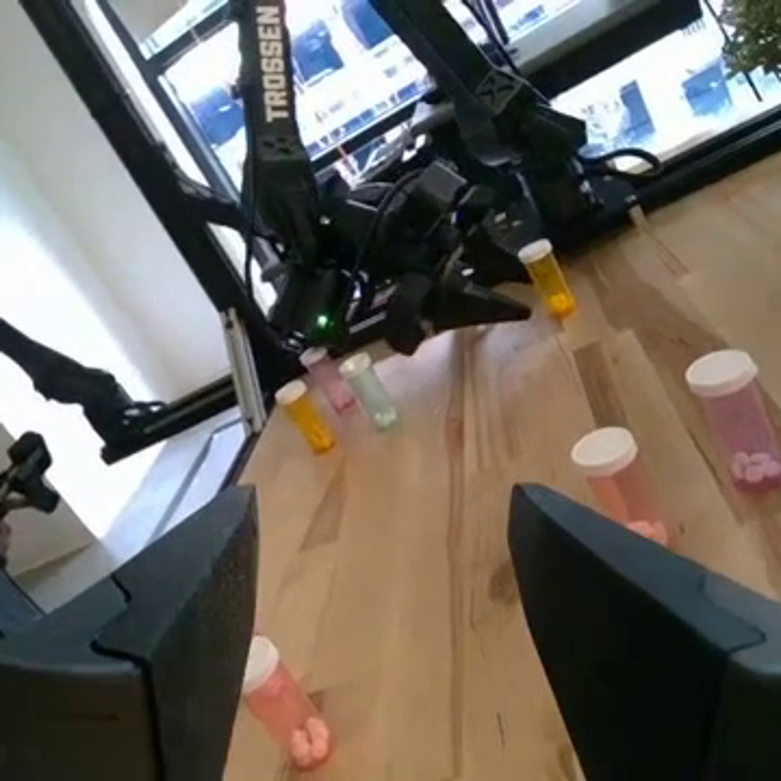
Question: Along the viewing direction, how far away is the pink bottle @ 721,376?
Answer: I'd estimate 30 cm.

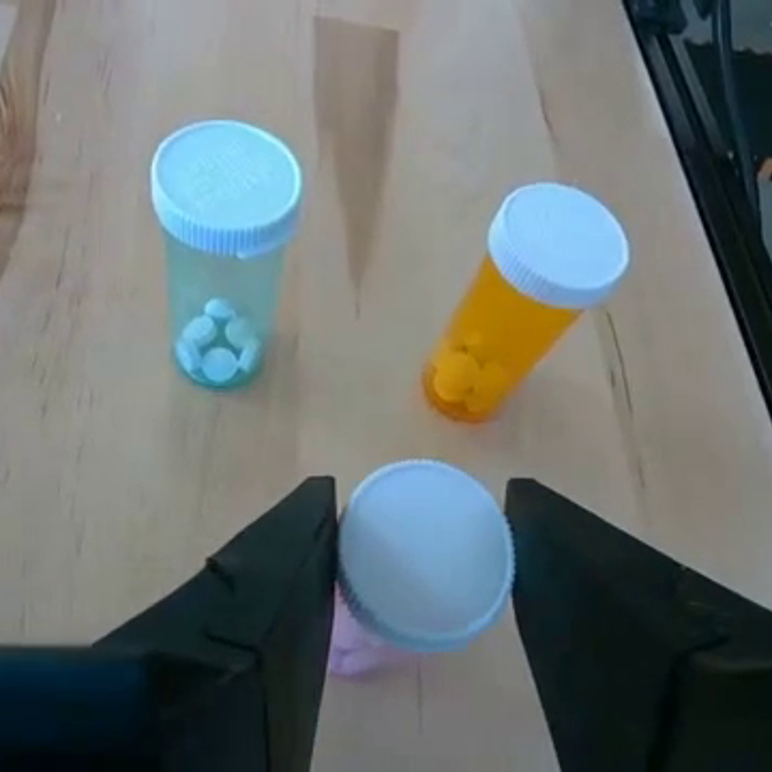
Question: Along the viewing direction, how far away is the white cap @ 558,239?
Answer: I'd estimate 14 cm.

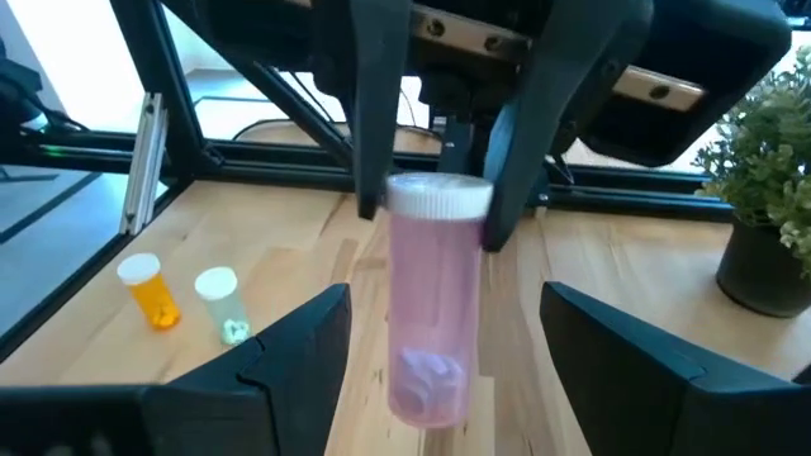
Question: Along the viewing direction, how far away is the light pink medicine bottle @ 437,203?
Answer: I'd estimate 10 cm.

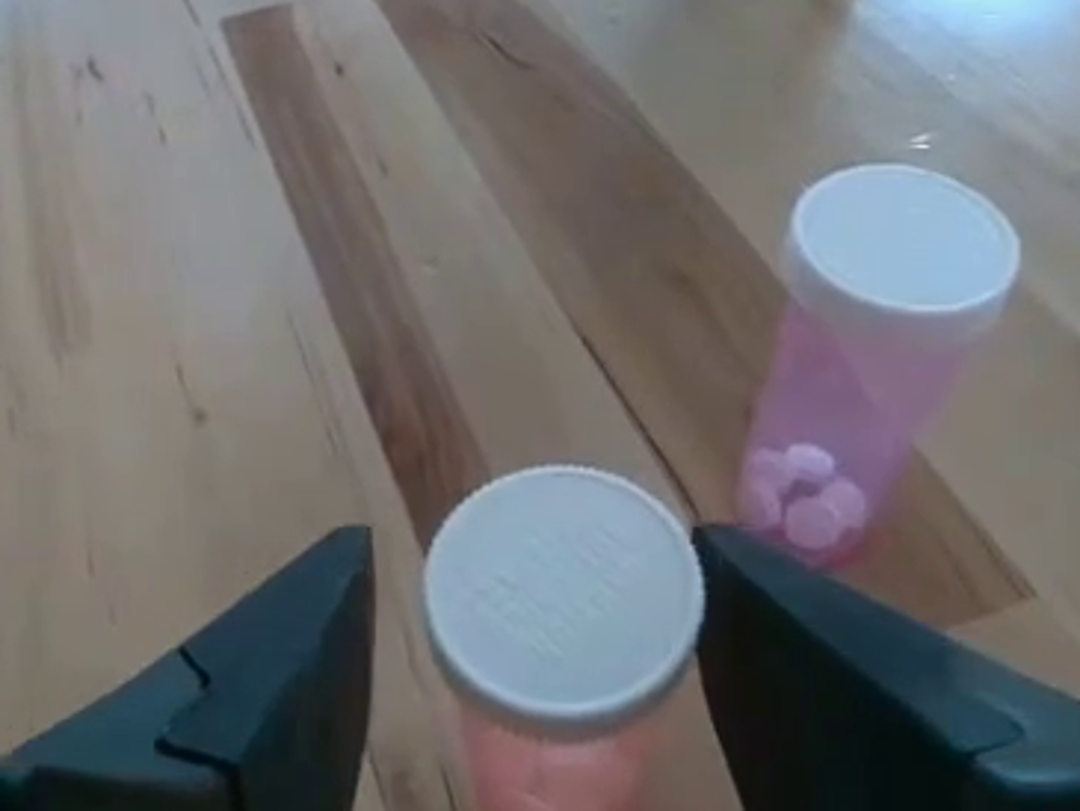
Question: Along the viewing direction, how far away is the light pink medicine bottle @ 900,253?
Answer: I'd estimate 11 cm.

